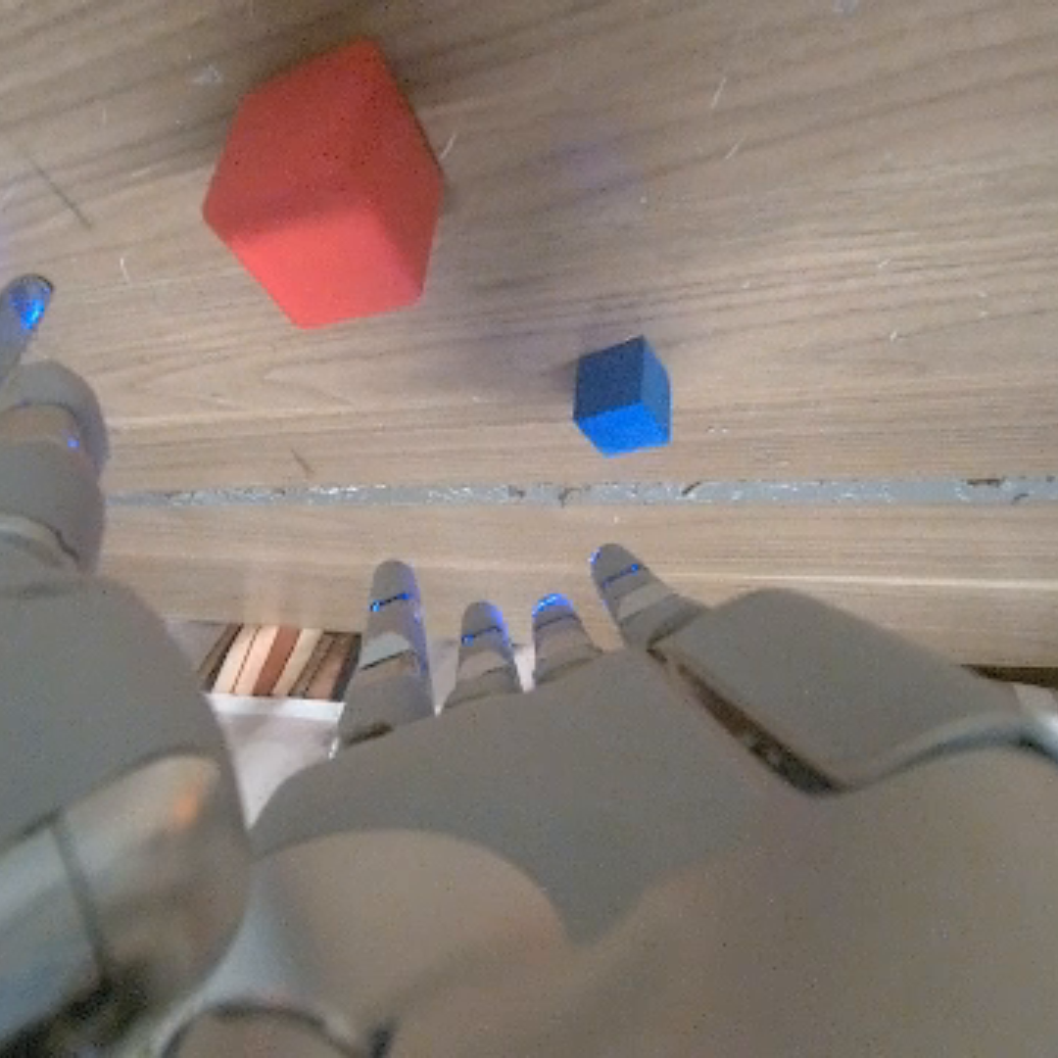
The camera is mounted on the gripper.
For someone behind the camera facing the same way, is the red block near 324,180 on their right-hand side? no
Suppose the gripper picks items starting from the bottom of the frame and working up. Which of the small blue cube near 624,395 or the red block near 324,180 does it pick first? the small blue cube
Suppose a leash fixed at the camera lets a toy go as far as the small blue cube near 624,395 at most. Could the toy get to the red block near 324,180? yes
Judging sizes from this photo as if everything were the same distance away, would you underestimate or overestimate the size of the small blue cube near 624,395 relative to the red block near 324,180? underestimate
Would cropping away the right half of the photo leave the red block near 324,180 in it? yes
